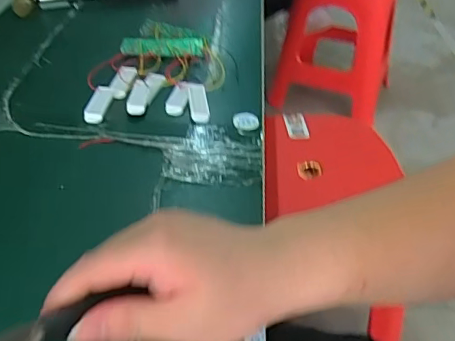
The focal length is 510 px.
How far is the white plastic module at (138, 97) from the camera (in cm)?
56.7
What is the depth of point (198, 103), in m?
0.57
